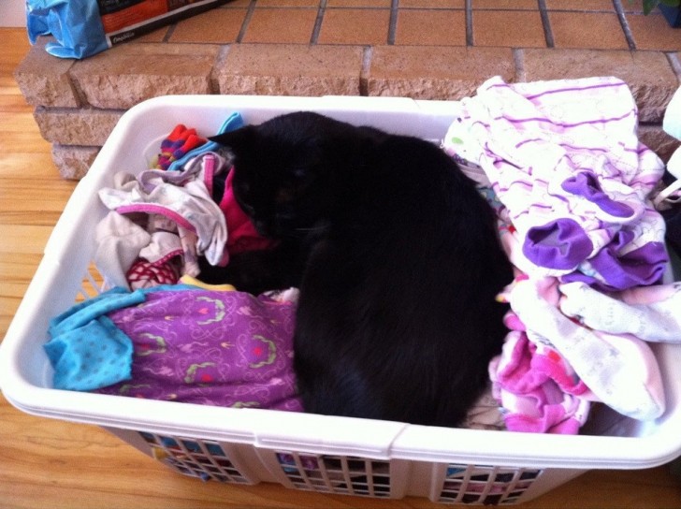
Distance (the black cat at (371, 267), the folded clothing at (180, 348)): 20.6 cm
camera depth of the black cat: 86.4 cm
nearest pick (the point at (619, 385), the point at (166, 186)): the point at (619, 385)
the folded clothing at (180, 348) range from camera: 89.7 cm
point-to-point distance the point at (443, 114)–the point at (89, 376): 47.4 cm
